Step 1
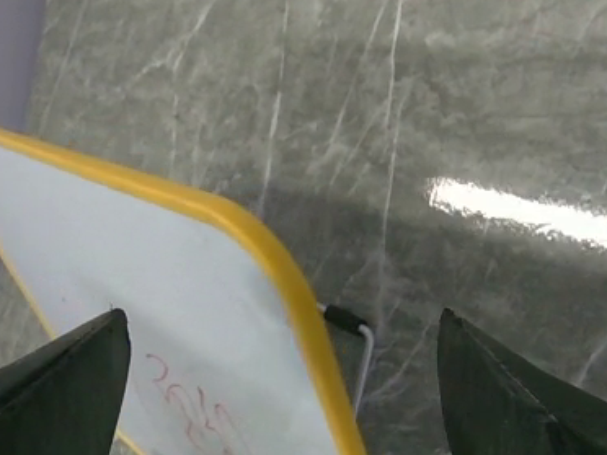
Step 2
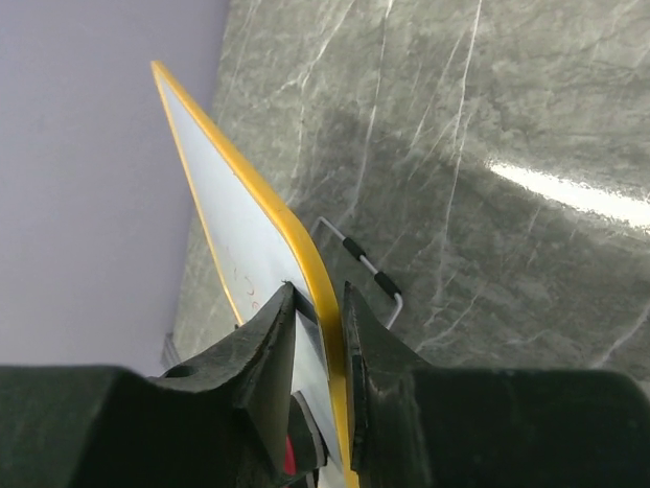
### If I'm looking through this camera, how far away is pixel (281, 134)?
That's 51.7 centimeters.

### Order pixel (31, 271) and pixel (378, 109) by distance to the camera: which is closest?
Pixel (378, 109) is nearer the lens.

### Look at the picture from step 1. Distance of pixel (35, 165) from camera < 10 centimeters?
no

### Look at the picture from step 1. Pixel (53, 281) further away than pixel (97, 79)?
no

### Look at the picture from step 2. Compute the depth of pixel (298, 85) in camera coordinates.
Roughly 49.0 centimeters.

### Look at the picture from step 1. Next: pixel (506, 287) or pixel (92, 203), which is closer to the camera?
Closer: pixel (92, 203)

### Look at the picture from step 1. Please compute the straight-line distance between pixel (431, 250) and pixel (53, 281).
The distance is about 20.8 centimeters.

